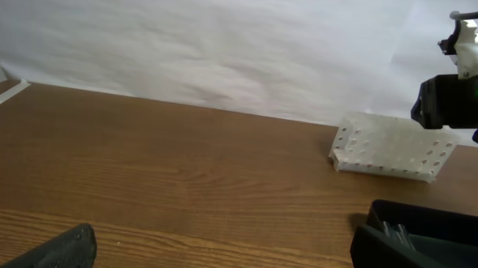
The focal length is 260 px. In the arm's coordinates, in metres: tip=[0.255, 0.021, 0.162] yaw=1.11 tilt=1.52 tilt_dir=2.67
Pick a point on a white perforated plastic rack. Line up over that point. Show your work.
White perforated plastic rack: pixel (383, 146)
Spot straight below the gripper: below the image
Error right in the image ≈ 0.277 m
Error up in the image ≈ 0.322 m
Image right, in the arm's axes = (cos(yaw), sin(yaw)) = (cos(1.11), sin(1.11)) = (0.445, 0.896)
Image up, in the arm's axes = (-sin(yaw), cos(yaw)) = (-0.896, 0.445)
Move = error right × image right + error up × image up = 0.277 × (0.445, 0.896) + 0.322 × (-0.896, 0.445) = (-0.165, 0.391) m
Target = tip + move = (0.255, 0.021) + (-0.165, 0.391) = (0.090, 0.412) m
Distance to move = √((-0.165)² + 0.391²) = 0.424 m
Lined up already (within 0.02 m)? 0.424 ≥ 0.02, so no
